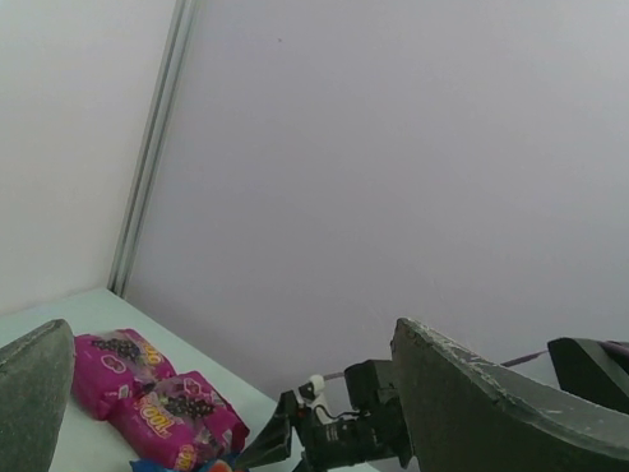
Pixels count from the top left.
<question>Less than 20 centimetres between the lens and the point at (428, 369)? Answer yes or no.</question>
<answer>Yes</answer>
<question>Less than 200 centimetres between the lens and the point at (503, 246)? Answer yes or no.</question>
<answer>Yes</answer>
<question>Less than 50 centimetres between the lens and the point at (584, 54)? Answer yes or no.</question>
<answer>No</answer>
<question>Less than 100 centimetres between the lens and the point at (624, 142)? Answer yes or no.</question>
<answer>Yes</answer>
